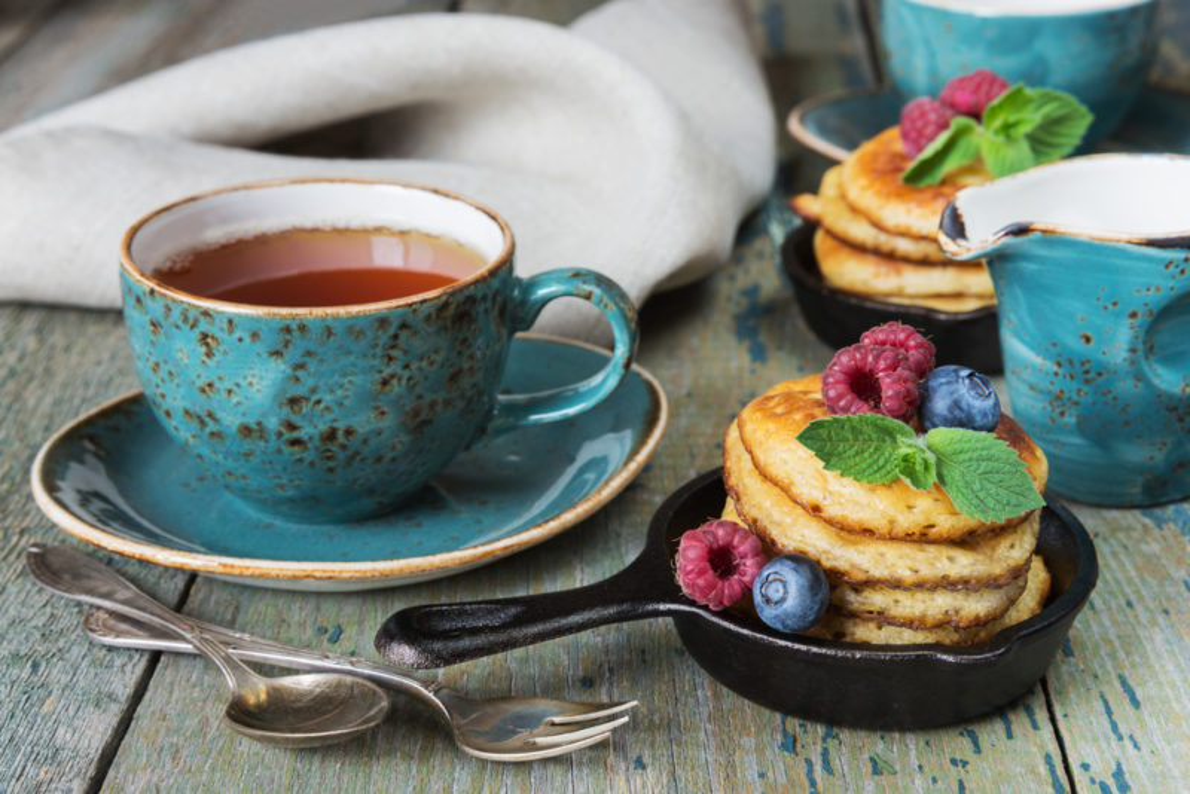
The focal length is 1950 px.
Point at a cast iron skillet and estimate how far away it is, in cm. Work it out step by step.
Location: (763, 649)
Opposite edges: (388, 619), (1061, 643)
Span in pixels = sqrt((1061 - 388)**2 + (643 - 619)**2) = 673 px
Actual span ~ 14.2 cm
Depth = focal length * actual span / span in pixels = 1950 * 14.2 / 673 = 41.1 cm
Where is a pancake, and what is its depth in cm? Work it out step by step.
Location: (872, 550)
Opposite edges: (732, 500), (1015, 577)
Span in pixels = sqrt((1015 - 732)**2 + (577 - 500)**2) = 293 px
Actual span ~ 6.2 cm
Depth = focal length * actual span / span in pixels = 1950 * 6.2 / 293 = 41.3 cm
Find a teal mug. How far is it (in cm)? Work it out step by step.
Location: (344, 359)
Opposite edges: (134, 350), (634, 350)
Span in pixels = 634 - 134 = 500 px
Actual span ~ 11.8 cm
Depth = focal length * actual span / span in pixels = 1950 * 11.8 / 500 = 46.0 cm
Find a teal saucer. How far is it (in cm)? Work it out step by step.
Location: (388, 550)
Opposite edges: (54, 519), (652, 452)
Span in pixels = sqrt((652 - 54)**2 + (519 - 452)**2) = 602 px
Actual span ~ 14.9 cm
Depth = focal length * actual span / span in pixels = 1950 * 14.9 / 602 = 48.3 cm
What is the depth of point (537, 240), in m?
0.603
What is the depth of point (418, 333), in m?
0.448
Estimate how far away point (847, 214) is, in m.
0.576
